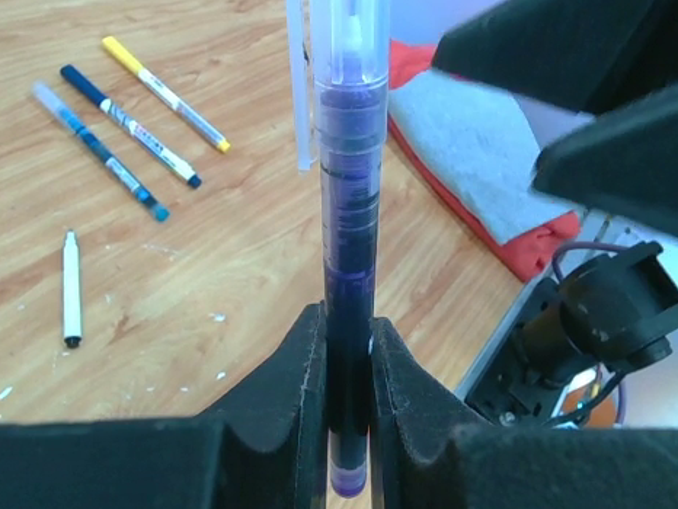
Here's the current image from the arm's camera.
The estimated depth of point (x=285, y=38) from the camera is 61.9cm.
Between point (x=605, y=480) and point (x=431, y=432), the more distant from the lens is point (x=431, y=432).
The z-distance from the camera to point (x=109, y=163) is 42.3cm.
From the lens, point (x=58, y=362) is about 34.3cm away.
